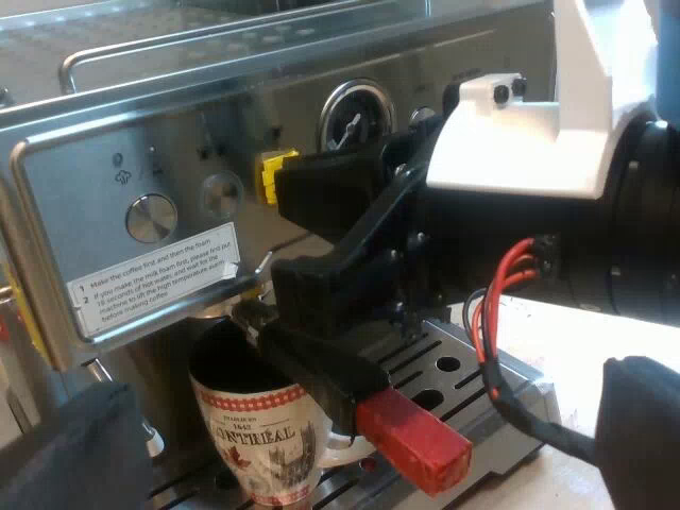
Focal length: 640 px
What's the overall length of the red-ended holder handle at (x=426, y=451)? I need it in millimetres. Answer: 48 millimetres.
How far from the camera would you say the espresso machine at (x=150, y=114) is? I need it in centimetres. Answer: 23.1 centimetres.
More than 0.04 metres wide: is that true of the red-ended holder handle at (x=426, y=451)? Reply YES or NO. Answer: NO.
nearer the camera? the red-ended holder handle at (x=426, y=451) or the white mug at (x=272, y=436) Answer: The red-ended holder handle.
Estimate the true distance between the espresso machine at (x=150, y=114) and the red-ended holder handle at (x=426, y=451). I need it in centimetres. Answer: 15.8 centimetres.
